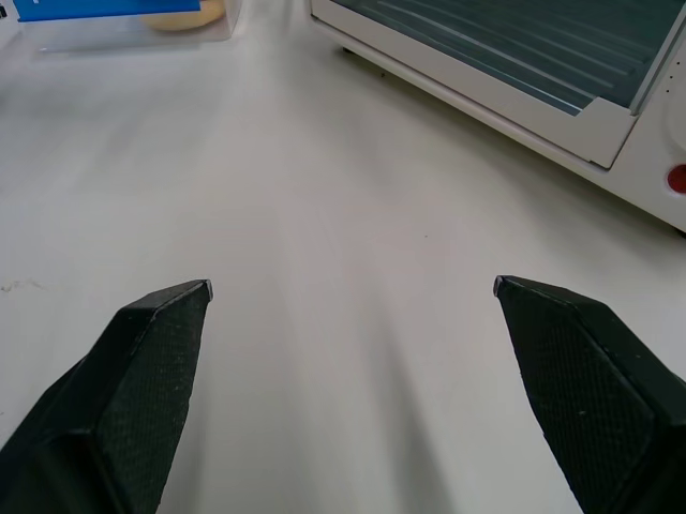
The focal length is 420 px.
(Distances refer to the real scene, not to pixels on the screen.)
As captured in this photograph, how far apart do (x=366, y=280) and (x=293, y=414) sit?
7.1 centimetres

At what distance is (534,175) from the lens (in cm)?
23.8

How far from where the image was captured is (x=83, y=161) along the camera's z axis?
272 millimetres

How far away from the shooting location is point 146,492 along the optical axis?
6.7 cm

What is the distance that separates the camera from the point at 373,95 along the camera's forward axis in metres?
0.308

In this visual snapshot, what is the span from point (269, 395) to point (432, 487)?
6.7cm

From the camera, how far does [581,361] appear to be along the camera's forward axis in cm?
7.0

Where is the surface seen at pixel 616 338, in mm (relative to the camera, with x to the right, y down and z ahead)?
(45, 14, 68)

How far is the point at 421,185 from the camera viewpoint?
24.3 centimetres

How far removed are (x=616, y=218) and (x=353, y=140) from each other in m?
0.156

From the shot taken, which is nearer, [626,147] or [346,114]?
[626,147]

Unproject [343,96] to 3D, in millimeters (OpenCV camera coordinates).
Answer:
(5, -116, 310)

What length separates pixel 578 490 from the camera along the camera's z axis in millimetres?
70

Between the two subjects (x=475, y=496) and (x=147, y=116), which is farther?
(x=147, y=116)

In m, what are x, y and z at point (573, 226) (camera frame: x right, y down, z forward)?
(0.120, -0.015, 0.212)

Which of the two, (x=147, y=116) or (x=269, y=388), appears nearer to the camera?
(x=269, y=388)

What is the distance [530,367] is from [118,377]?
0.250 feet

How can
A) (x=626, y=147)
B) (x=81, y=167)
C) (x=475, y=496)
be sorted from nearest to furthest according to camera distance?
1. (x=475, y=496)
2. (x=626, y=147)
3. (x=81, y=167)

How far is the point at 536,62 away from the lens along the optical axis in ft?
0.746

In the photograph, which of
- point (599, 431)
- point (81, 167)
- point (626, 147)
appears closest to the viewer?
point (599, 431)

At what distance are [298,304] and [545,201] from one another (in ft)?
0.464

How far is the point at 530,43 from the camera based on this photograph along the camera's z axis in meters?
0.239
